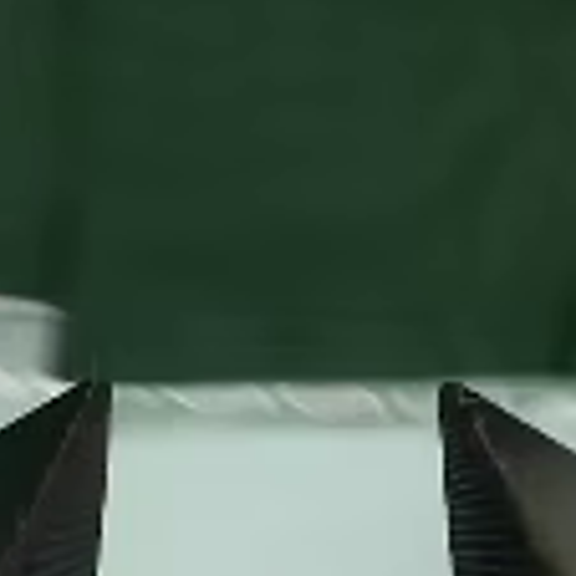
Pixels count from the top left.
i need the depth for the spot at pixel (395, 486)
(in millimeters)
351 millimeters.
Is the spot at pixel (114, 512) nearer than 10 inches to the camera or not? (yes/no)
No.
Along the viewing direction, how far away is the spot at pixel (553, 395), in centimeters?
36.5 centimeters from the camera.
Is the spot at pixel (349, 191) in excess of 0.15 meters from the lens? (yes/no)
Yes.
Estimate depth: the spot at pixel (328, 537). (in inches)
It's roughly 13.6 inches from the lens.
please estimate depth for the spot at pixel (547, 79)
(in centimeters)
The depth is 35.7 centimeters.
